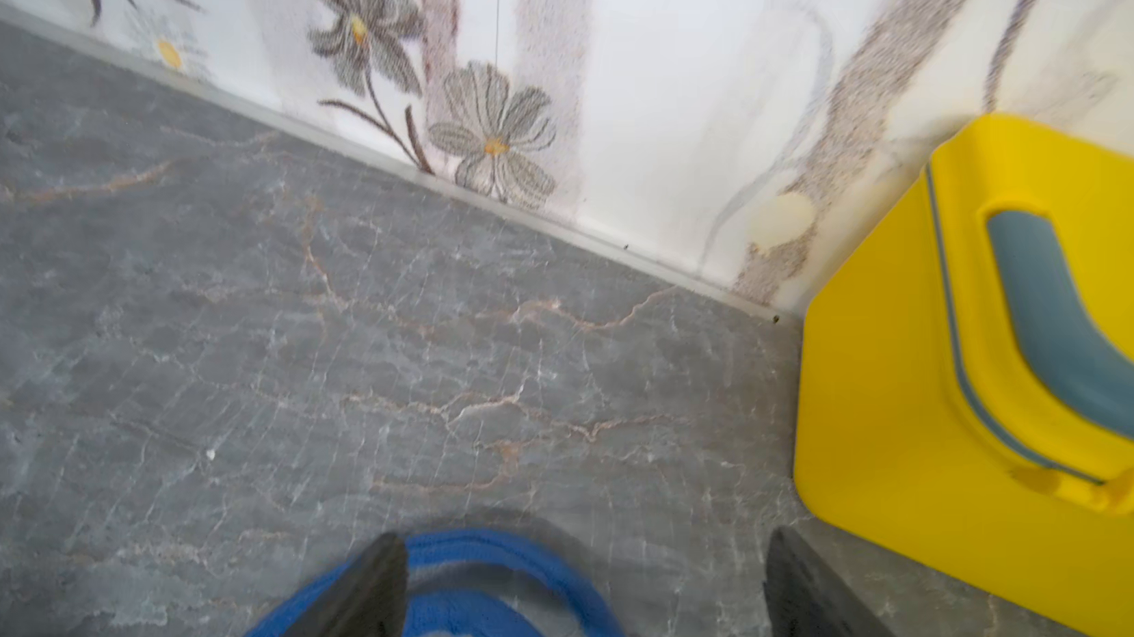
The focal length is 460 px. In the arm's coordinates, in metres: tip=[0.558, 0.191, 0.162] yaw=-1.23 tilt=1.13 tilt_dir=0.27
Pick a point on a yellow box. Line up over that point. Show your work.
Yellow box: at (1013, 403)
Going straight down, the gripper lands at: (534, 627)
Gap right in the picture ≈ 0.139 m
Gap up in the picture ≈ 0.047 m
Picture right, in the arm's axes = (cos(yaw), sin(yaw)) = (cos(-1.23), sin(-1.23)) = (0.334, -0.942)
Picture up, in the arm's axes = (-sin(yaw), cos(yaw)) = (0.942, 0.334)
Move = gap right × picture right + gap up × picture up = 0.139 × (0.334, -0.942) + 0.047 × (0.942, 0.334) = (0.091, -0.115) m
Target = tip + move = (0.558, 0.191) + (0.091, -0.115) = (0.649, 0.076) m
Length of the move = √(0.091² + (-0.115)²) = 0.147 m
Lined up to begin with (within 0.02 m)? 0.147 ≥ 0.02, so no
